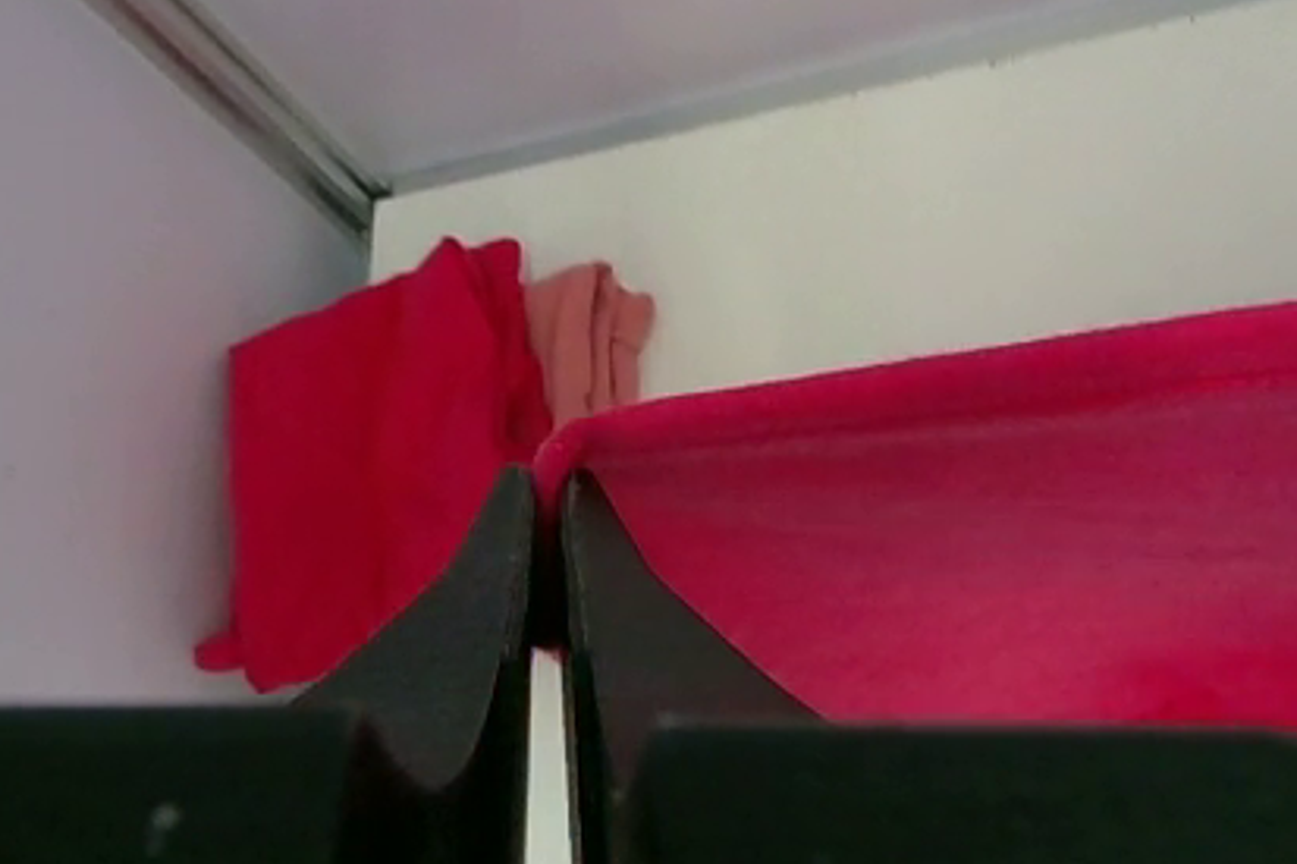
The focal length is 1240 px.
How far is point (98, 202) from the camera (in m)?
0.573
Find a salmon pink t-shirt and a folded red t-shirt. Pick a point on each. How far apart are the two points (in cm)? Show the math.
Salmon pink t-shirt: at (588, 337), depth: about 63.1 cm
Folded red t-shirt: at (365, 453), depth: about 61.0 cm
Offset in the image plane: about 12.5 cm
Depth offset = 63.1 - 61.0 = 2.1 cm
Distance = sqrt(offset in the image plane^2 + depth offset^2) = sqrt(12.5^2 + 2.1^2) = 12.7 cm
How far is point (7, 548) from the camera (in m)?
0.491
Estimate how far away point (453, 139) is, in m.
0.751
